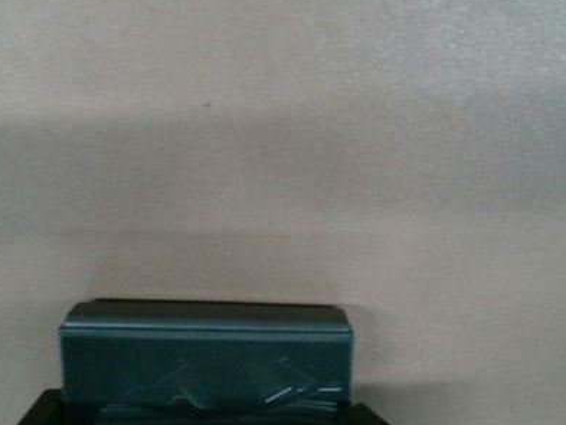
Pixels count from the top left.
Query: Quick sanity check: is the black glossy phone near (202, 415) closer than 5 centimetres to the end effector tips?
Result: yes
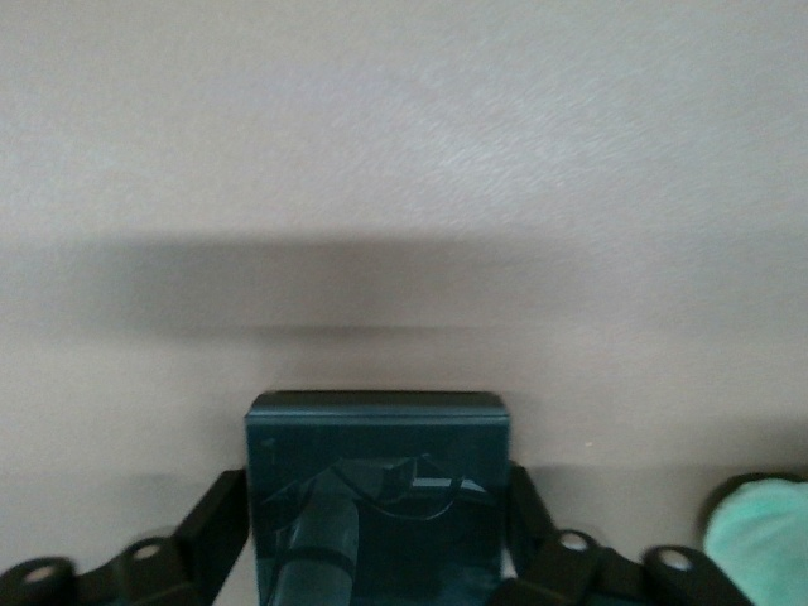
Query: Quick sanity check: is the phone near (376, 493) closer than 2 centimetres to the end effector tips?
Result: no
